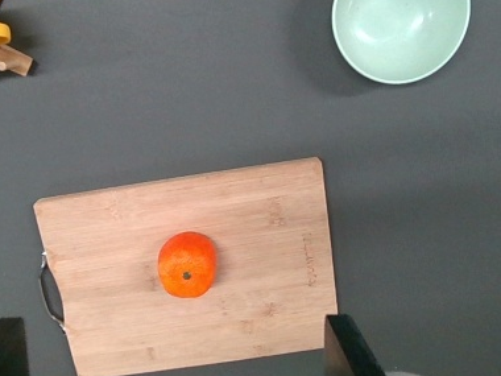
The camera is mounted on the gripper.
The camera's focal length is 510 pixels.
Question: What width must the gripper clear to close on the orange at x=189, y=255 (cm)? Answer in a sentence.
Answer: The real width of the orange at x=189, y=255 is roughly 6.1 cm.

